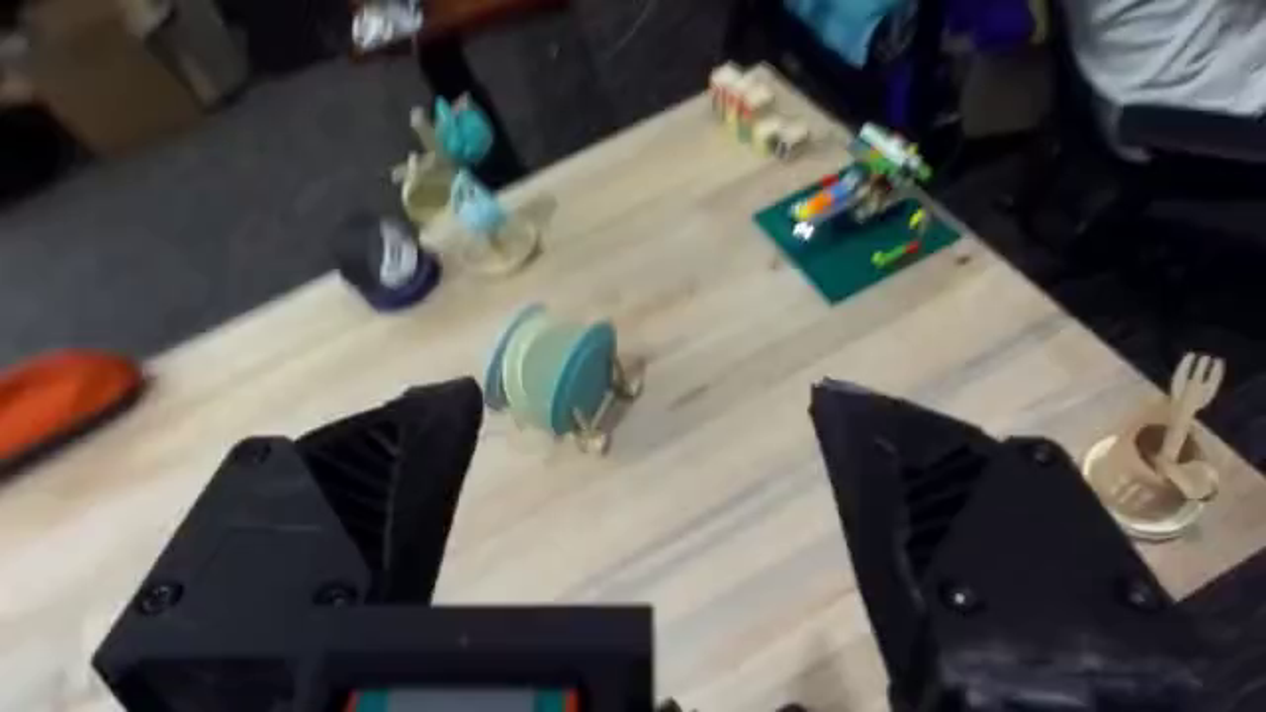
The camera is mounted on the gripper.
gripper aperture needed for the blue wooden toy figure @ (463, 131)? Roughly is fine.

74 mm

